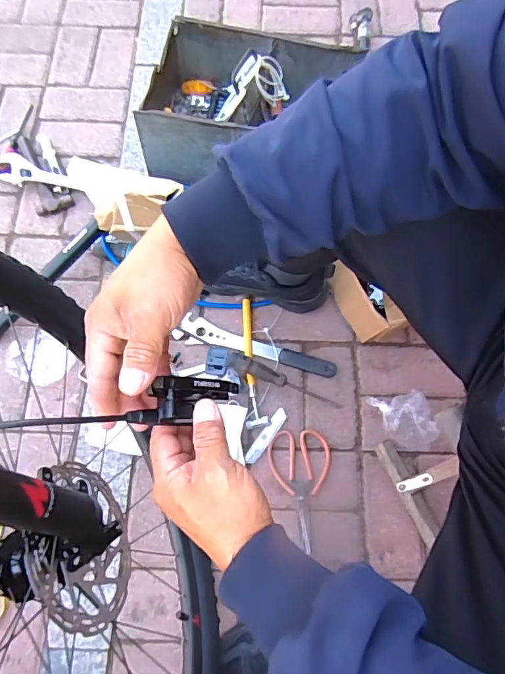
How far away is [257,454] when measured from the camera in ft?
2.630

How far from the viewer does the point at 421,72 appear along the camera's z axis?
12.11 inches

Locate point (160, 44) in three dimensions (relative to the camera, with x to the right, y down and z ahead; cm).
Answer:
(-22.3, -70.7, 111.3)

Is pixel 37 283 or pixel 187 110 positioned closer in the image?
pixel 37 283

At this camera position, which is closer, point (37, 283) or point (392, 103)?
point (392, 103)

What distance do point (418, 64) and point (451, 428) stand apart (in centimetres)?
39.7

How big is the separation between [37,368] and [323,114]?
69.3 centimetres

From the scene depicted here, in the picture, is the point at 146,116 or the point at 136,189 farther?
the point at 146,116

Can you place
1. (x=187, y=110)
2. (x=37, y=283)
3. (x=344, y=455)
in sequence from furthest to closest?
(x=187, y=110) → (x=344, y=455) → (x=37, y=283)

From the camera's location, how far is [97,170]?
82.9 cm

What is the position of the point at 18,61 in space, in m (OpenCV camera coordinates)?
(-0.549, -0.647, 1.082)

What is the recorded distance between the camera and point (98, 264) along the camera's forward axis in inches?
36.31

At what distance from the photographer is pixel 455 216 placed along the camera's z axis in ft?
1.239

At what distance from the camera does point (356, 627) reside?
274 millimetres

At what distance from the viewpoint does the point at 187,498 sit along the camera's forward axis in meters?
0.336

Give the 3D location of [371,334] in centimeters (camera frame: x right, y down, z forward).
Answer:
(21.7, -0.4, 83.6)

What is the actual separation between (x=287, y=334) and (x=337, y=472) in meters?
0.268

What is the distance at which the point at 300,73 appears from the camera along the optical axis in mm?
968

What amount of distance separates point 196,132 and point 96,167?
18.9cm

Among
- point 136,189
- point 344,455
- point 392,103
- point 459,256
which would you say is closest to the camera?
point 392,103

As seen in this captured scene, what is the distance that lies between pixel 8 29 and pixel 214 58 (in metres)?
0.556

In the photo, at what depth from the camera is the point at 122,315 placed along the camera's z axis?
329 mm

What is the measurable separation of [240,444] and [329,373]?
208 mm
